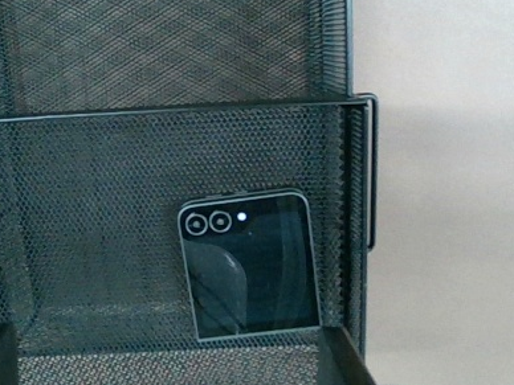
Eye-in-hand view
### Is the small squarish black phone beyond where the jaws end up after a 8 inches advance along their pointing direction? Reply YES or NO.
NO

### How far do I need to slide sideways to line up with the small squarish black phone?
1.4 inches right

